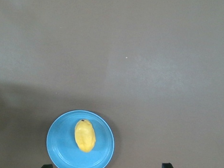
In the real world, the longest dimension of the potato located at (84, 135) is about 8.9 cm.
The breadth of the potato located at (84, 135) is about 5.5 cm.
